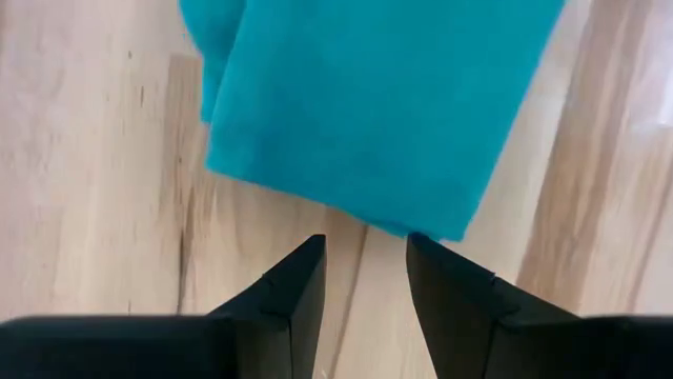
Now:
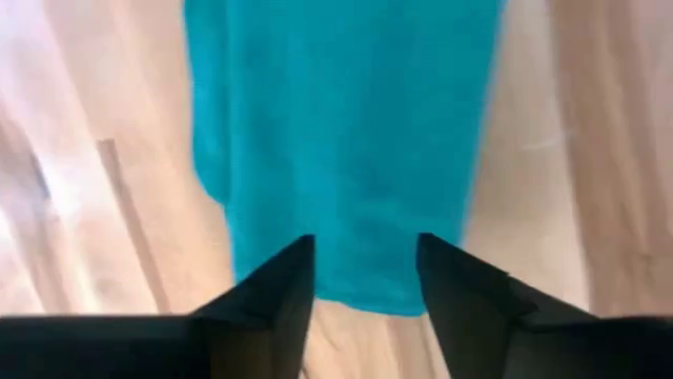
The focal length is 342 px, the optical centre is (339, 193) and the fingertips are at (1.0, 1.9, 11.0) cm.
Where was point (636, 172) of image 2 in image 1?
[597, 158]
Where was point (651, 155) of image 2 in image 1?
[611, 148]
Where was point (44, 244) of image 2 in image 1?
out of view
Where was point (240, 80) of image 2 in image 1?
out of view
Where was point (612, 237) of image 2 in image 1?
[560, 210]
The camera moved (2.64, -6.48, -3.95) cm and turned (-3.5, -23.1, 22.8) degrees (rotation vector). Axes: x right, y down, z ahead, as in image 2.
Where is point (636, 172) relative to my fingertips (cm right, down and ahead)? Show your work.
Match in image 1: (597, 158)
Lens distortion: small
With the camera's turn undone = (597, 158) rotated by (3.5, 23.1, -22.8) degrees = (869, -84)
Disparity in y = -84 - 172 = -256 px
Pixels from centre = -84 - 193 = -277 px
Depth = (focal length * move down - pixels from centre * move ahead) / disparity = (342 * (-6.48) - (-277) * (-3.95)) / (-256) = (-2216.16 - 1094.15) / (-256) = -3310.31 / (-256) = 12.9 cm
Right of the camera ≈ 11.4 cm
Down from the camera ≈ -0.8 cm
Offset = (right, down, depth) - fingertips = (11.4, -0.8, 12.9) - (1.0, 1.9, 11.0) = (10.4, -2.7, 1.9) cm
If I closed now, would that point be between the fingertips? no
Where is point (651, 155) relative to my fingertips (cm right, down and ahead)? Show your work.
Match in image 1: (611, 148)
Lens distortion: small
With the camera's turn undone = (611, 148) rotated by (3.5, 23.1, -22.8) degrees = (895, -114)
Disparity in y = -114 - 155 = -269 px
Pixels from centre = -114 - 193 = -307 px
Depth = (focal length * move down - pixels from centre * move ahead) / disparity = (342 * (-6.48) - (-307) * (-3.95)) / (-269) = (-2216.16 - 1212.65) / (-269) = -3428.81 / (-269) = 12.7 cm
Right of the camera ≈ 11.8 cm
Down from the camera ≈ -1.4 cm
Offset = (right, down, depth) - fingertips = (11.8, -1.4, 12.7) - (1.0, 1.9, 11.0) = (10.8, -3.3, 1.7) cm
If I closed now, would that point be between the fingertips? no
